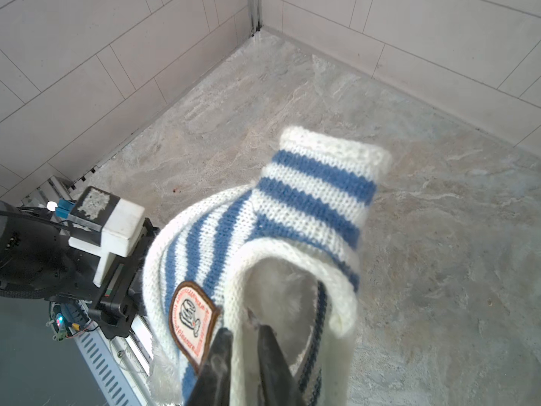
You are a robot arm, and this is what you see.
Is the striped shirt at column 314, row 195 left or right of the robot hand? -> right
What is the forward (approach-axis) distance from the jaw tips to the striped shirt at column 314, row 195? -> 1.1 inches
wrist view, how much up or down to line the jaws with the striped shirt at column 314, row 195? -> 1.7 inches up
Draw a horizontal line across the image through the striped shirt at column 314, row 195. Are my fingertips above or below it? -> below
